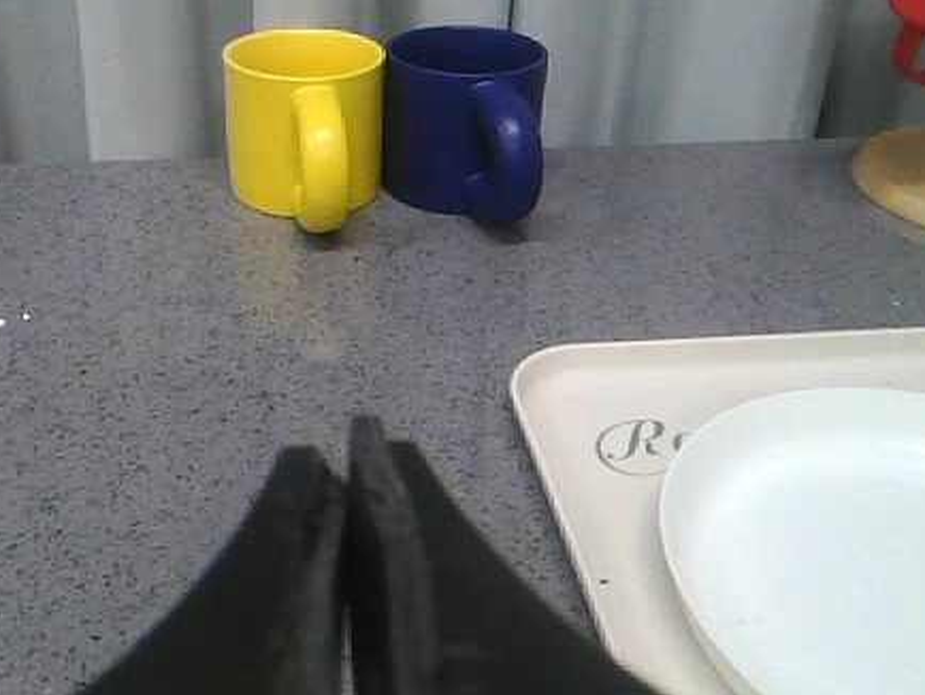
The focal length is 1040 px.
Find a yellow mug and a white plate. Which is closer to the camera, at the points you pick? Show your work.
Yellow mug: at (305, 88), depth ≈ 53.1 cm
White plate: at (840, 523), depth ≈ 36.4 cm
Comparison: 36.4 < 53.1
Answer: white plate
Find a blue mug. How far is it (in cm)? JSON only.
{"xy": [461, 86], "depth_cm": 53.8}
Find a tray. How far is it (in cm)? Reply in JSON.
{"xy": [608, 412], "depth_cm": 42.2}
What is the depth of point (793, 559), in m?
0.35
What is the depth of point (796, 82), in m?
0.65
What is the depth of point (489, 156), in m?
0.55
